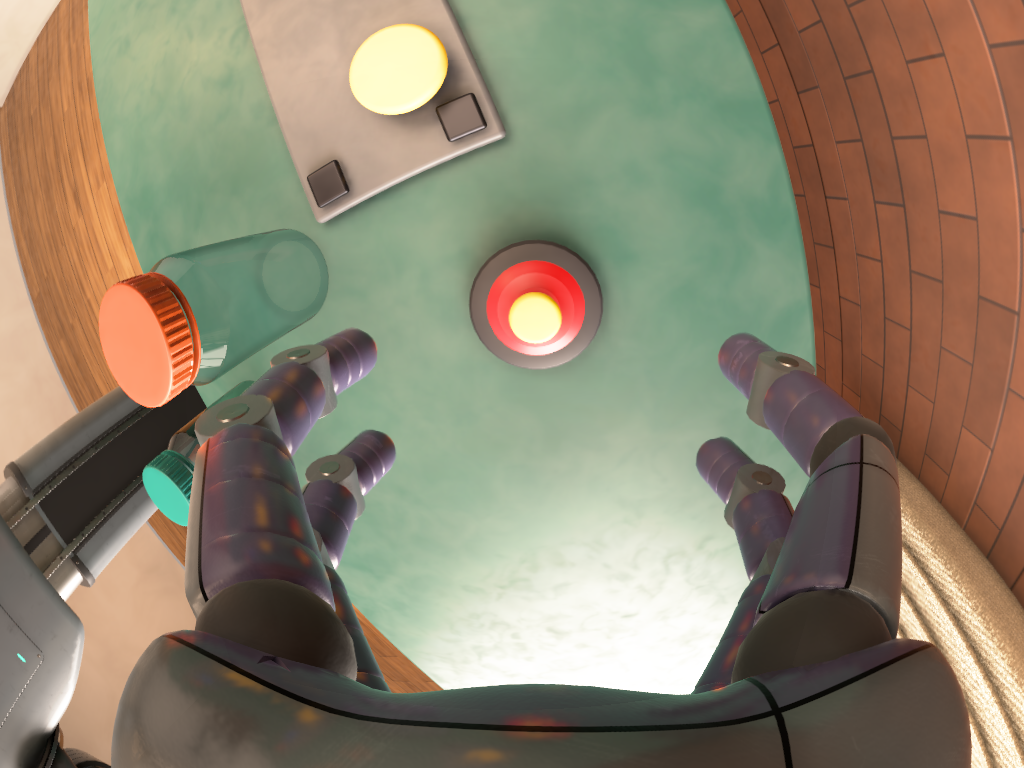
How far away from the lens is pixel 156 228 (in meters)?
0.238

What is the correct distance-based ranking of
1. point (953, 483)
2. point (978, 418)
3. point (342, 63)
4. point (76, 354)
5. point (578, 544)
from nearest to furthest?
point (342, 63)
point (578, 544)
point (978, 418)
point (953, 483)
point (76, 354)

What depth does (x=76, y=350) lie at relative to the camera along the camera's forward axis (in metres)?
1.393

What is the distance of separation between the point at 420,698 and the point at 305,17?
323 mm

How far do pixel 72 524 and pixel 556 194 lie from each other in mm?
803

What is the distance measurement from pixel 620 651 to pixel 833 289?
109.2 cm

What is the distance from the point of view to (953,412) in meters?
0.511

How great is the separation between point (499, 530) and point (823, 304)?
1.204m

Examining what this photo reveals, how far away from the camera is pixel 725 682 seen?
0.064 metres

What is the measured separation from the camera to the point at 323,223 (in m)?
0.236

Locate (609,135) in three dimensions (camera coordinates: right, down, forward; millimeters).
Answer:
(56, -143, 205)

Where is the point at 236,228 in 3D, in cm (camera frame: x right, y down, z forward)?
(-19.8, -11.2, 23.9)

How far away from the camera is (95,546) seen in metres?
0.389

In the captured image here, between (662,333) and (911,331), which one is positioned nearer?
(662,333)

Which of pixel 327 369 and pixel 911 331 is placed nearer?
pixel 327 369

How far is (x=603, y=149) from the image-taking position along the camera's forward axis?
209mm

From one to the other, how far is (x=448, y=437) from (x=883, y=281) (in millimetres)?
1022

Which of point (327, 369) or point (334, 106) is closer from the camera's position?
point (327, 369)

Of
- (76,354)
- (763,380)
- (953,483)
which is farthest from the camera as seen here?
(76,354)

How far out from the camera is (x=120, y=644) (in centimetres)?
134.2

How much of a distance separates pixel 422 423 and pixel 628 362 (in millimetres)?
149

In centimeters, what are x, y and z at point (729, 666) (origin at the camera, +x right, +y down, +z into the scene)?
(4.8, 6.2, 6.8)

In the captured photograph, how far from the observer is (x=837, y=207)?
0.750 metres
